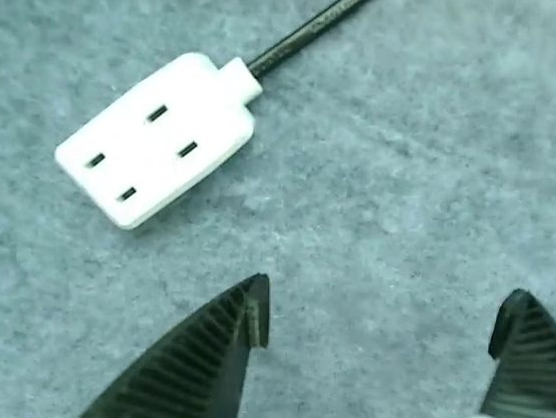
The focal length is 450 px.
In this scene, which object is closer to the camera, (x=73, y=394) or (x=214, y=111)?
(x=214, y=111)

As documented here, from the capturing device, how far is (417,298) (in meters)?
0.156

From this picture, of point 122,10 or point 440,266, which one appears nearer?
point 122,10

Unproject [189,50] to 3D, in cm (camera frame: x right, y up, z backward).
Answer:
(-2.6, 4.6, -13.2)

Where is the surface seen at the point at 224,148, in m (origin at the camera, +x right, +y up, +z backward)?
(-0.014, 0.016, -0.121)

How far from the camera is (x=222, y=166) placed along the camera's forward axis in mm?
144

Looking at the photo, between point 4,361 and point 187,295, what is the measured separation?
7.8 cm

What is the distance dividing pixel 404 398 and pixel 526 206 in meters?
0.086

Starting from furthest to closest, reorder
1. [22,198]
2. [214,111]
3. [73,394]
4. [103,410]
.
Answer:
[73,394]
[22,198]
[214,111]
[103,410]

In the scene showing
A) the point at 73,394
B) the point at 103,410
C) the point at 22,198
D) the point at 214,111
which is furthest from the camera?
the point at 73,394

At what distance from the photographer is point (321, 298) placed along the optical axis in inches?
6.21

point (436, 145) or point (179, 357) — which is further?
point (436, 145)

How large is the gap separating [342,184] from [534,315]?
66 mm

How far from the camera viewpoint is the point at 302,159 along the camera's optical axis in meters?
0.142

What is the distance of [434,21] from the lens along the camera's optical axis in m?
0.126

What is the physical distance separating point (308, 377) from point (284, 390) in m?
0.011

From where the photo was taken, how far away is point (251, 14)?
128 mm

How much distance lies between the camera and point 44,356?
17.3 cm

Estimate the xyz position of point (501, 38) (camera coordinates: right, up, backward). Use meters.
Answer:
(0.064, 0.049, -0.127)

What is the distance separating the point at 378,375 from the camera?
169 mm

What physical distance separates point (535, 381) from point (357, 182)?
3.05 inches

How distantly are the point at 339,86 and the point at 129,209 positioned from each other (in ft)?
0.230

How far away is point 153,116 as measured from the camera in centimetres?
12.0
